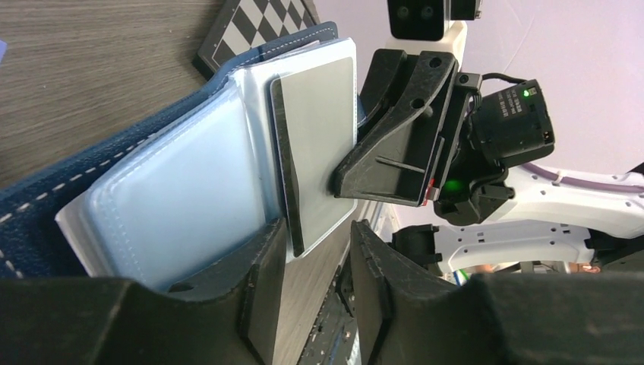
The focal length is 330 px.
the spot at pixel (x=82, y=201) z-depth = 7.9 centimetres
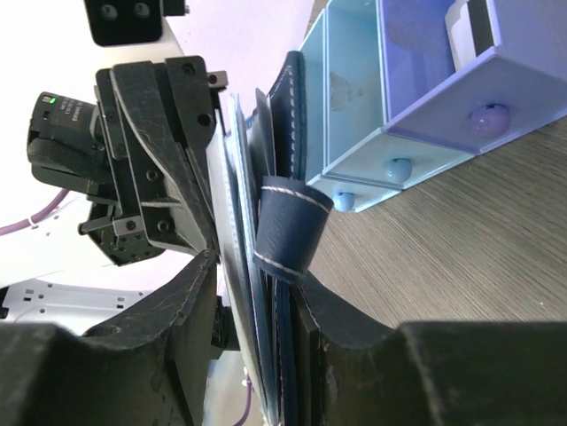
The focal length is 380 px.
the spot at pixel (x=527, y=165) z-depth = 23.1 centimetres
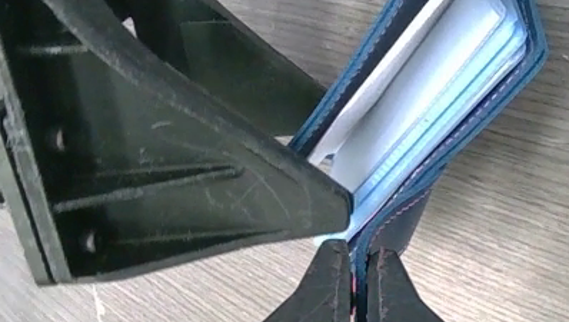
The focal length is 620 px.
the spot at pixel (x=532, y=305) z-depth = 20.6 centimetres
